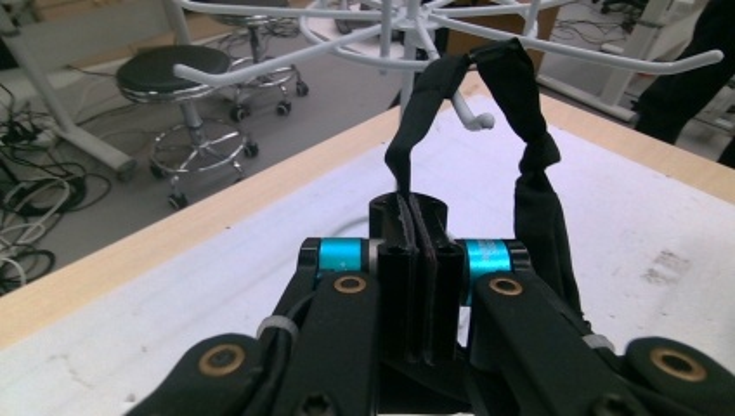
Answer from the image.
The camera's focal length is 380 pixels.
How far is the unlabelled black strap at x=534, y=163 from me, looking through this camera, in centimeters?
It's 12.6 cm away.
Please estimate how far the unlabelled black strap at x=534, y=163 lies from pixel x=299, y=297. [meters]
Roughly 0.092 m in a straight line.
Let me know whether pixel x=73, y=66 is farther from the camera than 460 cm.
no
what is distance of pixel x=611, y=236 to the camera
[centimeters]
That's 35.3 cm.
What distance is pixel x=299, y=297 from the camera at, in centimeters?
7.8 cm.
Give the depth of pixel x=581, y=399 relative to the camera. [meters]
It's about 0.047 m away.
